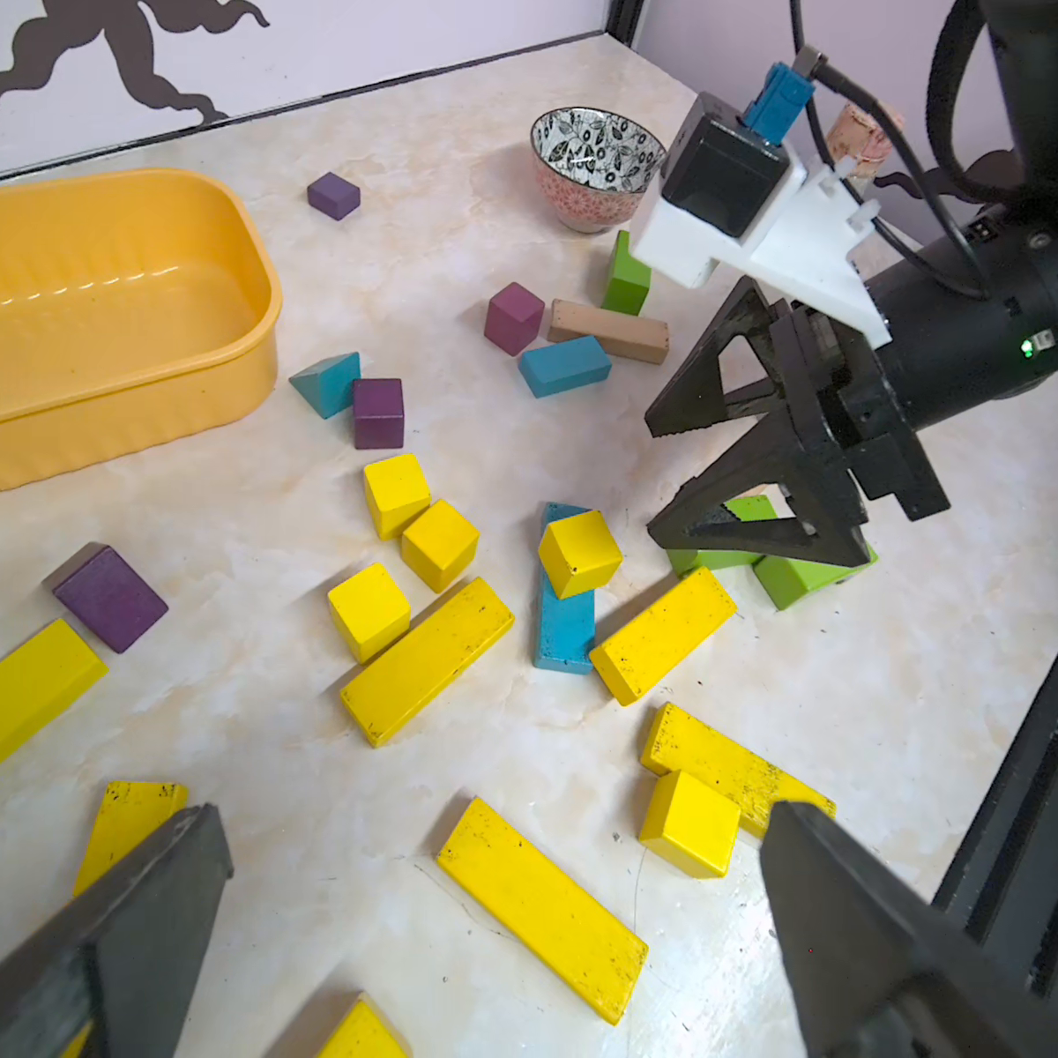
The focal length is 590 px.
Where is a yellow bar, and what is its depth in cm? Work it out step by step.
Position in the image: (409, 674)
Opposite edges: (357, 721), (496, 596)
Apparent span = √((496 - 357)² + (721 - 596)²) = 187 px
Physical span ≈ 9.0 cm
Distance from the camera = focal length × physical span / apparent span = 590 × 9.0 / 187 = 28.4 cm
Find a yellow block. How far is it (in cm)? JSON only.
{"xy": [562, 923], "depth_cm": 24.4}
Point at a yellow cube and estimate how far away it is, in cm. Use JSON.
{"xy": [691, 824], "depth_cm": 25.7}
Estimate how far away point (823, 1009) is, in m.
0.082
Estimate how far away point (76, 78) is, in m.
0.470
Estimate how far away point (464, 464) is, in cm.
37.3
